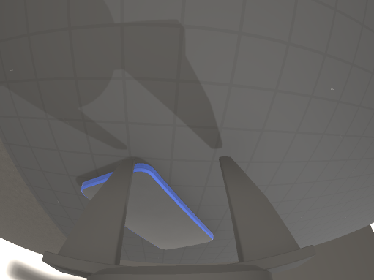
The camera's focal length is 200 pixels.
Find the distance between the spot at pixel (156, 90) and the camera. 11.0 cm.
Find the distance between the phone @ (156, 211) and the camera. 17.5 cm.
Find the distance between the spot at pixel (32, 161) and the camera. 14.3 cm.
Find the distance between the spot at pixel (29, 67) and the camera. 9.1 cm.
